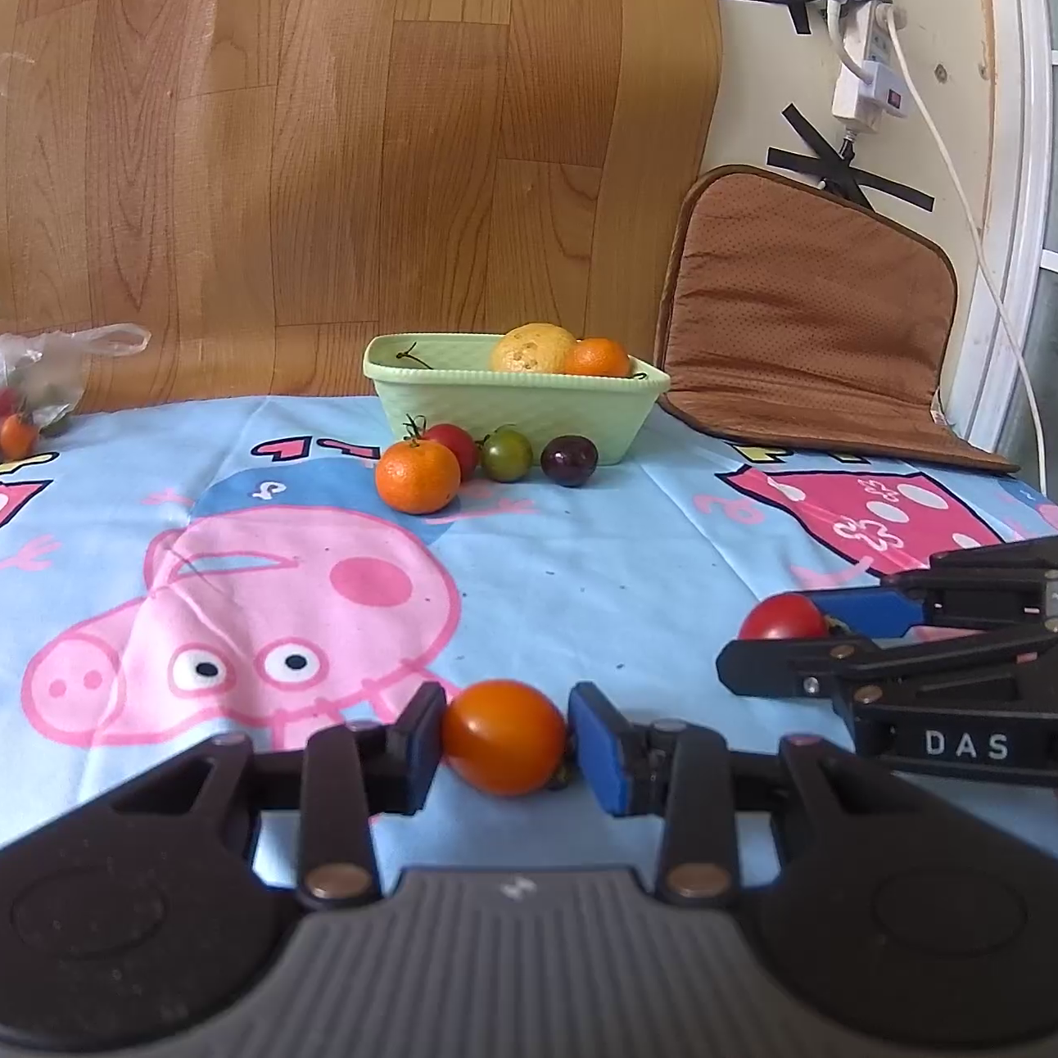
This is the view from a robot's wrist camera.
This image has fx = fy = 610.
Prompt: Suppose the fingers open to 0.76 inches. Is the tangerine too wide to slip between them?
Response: yes

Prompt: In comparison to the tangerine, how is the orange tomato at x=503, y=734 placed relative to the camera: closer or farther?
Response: closer

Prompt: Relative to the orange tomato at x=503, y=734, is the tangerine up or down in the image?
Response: up

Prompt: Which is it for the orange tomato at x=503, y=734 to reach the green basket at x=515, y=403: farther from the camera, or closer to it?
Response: farther

